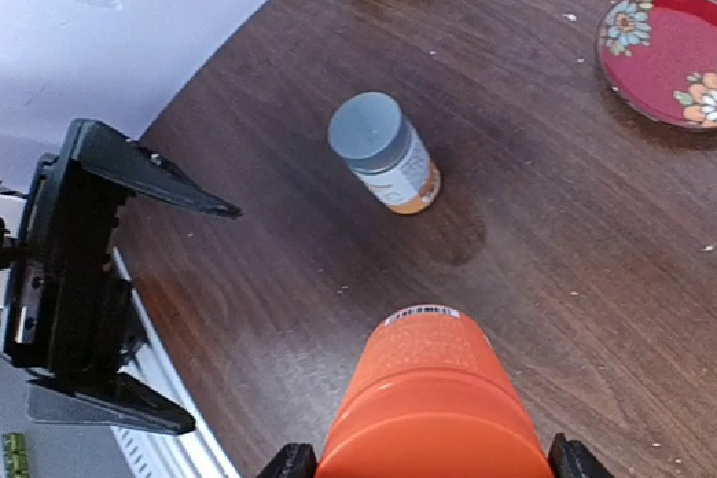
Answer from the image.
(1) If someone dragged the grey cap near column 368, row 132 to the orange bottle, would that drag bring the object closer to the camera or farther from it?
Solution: closer
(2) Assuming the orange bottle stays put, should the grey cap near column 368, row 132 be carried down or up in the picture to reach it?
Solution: down
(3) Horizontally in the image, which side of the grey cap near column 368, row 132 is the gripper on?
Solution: right
